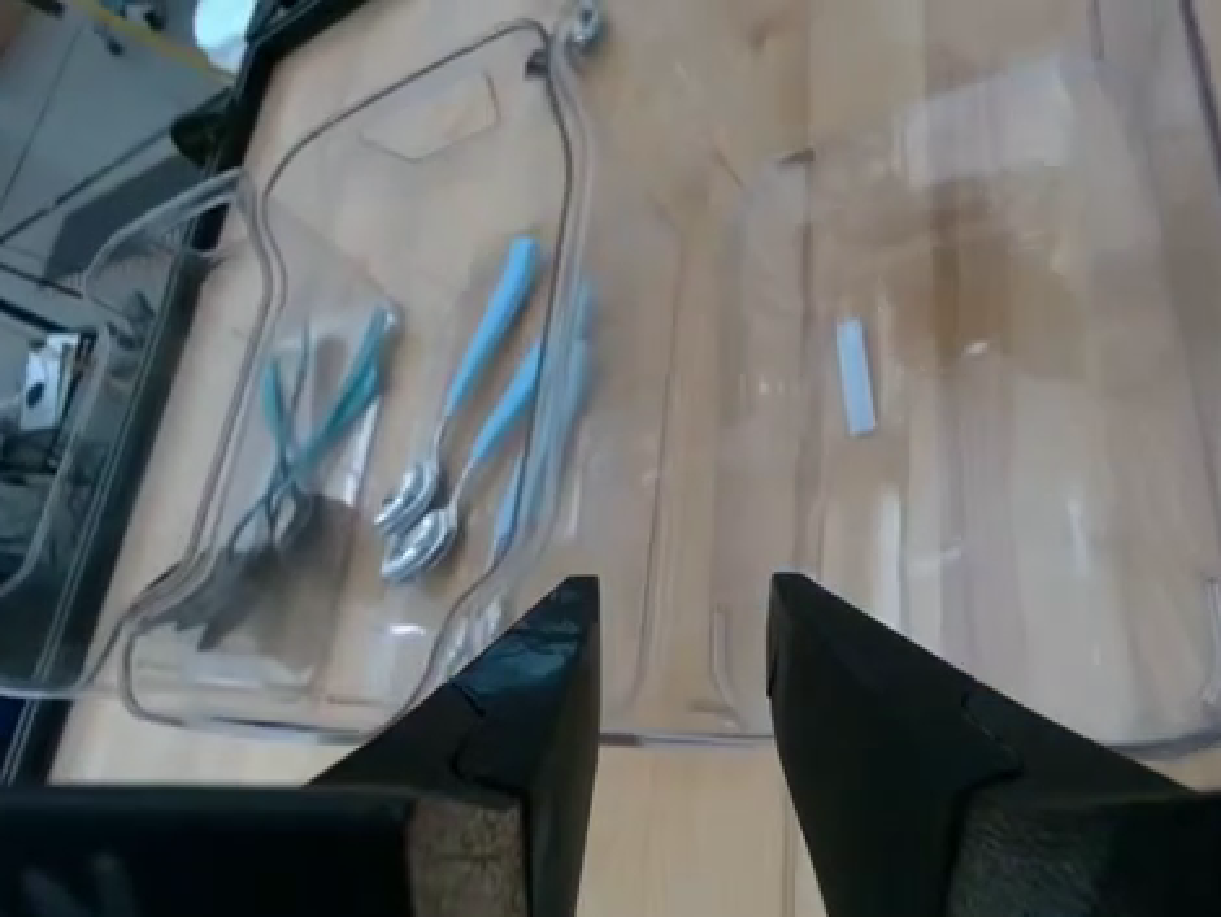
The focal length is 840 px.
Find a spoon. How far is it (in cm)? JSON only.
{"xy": [406, 505], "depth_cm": 39.8}
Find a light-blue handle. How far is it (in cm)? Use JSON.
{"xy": [520, 271], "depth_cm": 40.8}
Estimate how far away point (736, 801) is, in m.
0.27
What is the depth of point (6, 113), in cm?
502.7
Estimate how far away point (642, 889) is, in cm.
27.7
